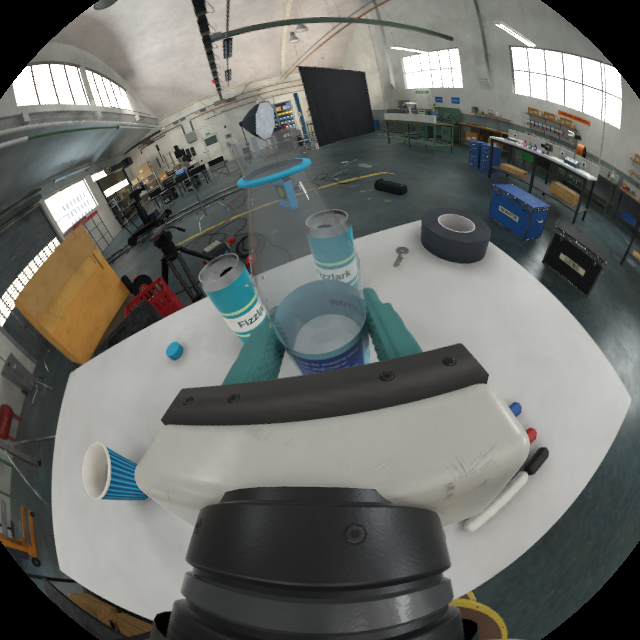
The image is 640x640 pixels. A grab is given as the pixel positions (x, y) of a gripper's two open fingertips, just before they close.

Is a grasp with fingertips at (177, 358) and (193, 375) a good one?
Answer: No

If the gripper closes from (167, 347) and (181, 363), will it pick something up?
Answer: Yes

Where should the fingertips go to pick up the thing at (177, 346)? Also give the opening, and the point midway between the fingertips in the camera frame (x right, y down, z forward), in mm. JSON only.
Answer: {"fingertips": [[167, 363], [185, 341]], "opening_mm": 54, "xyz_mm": [-266, 61, 376]}

